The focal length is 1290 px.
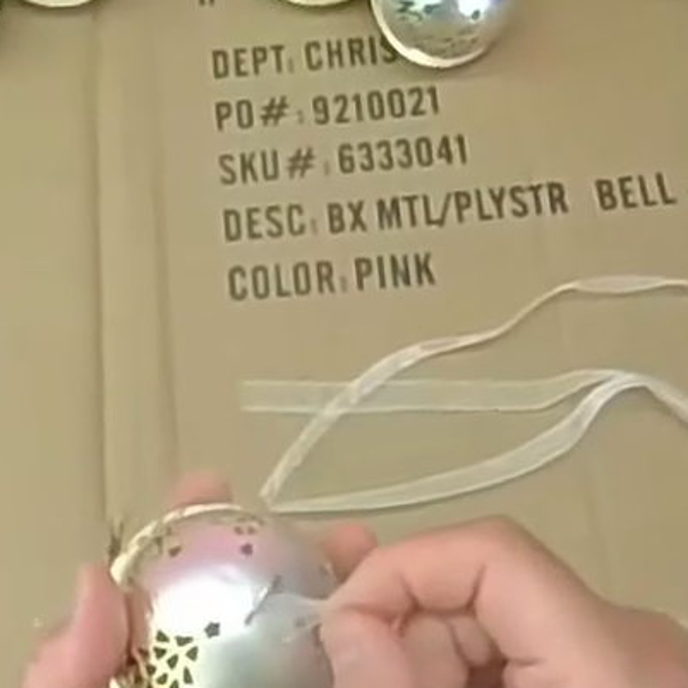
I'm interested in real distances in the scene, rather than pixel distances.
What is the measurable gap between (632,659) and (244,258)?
0.243 meters

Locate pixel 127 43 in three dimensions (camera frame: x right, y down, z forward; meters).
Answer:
(-0.085, -0.118, 0.498)

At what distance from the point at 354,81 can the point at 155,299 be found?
118 millimetres

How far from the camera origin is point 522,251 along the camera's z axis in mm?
463

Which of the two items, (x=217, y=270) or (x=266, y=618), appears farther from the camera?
(x=217, y=270)

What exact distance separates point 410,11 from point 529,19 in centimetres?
6.4

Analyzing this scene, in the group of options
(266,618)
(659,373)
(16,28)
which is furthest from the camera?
(16,28)

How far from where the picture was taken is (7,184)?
1.543 ft

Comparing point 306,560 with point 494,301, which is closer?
point 306,560

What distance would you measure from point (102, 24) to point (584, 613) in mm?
334

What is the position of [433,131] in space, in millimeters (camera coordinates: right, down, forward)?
(33, -80, 484)

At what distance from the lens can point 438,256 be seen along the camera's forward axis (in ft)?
1.516

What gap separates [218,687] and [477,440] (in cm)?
17.8

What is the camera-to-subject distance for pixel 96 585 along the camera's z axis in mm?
279

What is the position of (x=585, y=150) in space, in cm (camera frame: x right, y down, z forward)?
(8.9, -7.2, 47.9)

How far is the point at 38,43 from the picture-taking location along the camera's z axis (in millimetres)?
495

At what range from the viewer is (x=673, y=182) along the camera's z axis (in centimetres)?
47.5

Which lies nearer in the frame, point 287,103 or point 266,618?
point 266,618

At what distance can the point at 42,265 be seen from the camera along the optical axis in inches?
17.98

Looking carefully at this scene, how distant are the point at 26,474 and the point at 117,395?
0.133 ft

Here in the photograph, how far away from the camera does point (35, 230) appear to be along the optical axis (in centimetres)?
46.2

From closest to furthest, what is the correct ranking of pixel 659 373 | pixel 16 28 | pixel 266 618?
1. pixel 266 618
2. pixel 659 373
3. pixel 16 28

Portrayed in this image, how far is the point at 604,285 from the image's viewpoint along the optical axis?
1.489 feet
